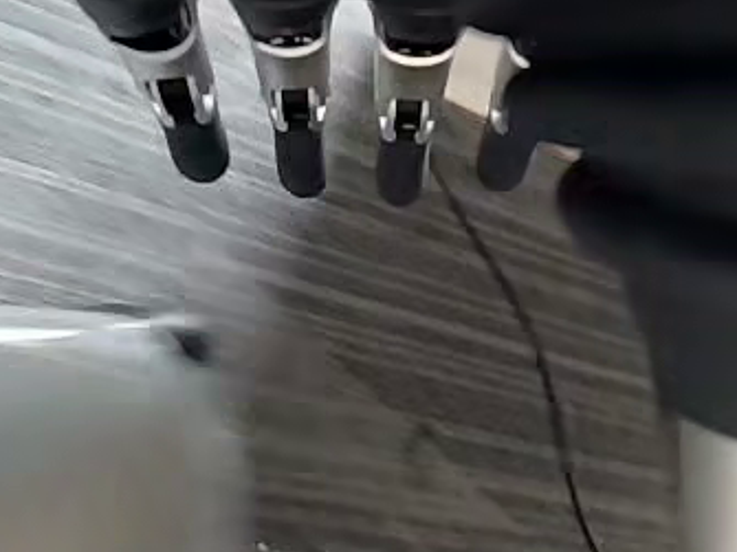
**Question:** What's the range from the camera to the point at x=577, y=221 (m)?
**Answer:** 0.072 m.

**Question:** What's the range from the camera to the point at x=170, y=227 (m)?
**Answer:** 0.653 m.

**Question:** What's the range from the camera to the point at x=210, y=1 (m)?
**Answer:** 0.682 m.

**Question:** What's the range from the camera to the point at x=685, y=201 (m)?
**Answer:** 0.060 m.

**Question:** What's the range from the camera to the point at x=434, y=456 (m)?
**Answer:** 0.722 m.

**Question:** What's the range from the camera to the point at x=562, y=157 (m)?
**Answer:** 0.806 m.

